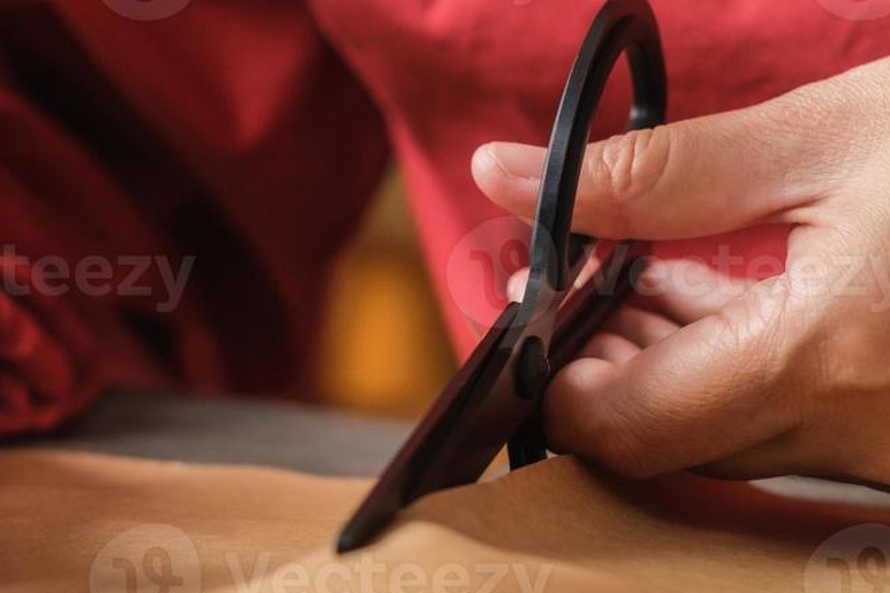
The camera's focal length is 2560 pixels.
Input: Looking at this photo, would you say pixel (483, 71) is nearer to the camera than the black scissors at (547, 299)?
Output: no
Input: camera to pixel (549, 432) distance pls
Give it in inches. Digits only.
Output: 23.3
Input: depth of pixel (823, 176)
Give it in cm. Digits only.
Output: 59.6
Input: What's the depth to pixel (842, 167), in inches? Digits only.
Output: 23.4
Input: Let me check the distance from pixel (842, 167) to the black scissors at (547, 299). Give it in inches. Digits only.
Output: 3.2
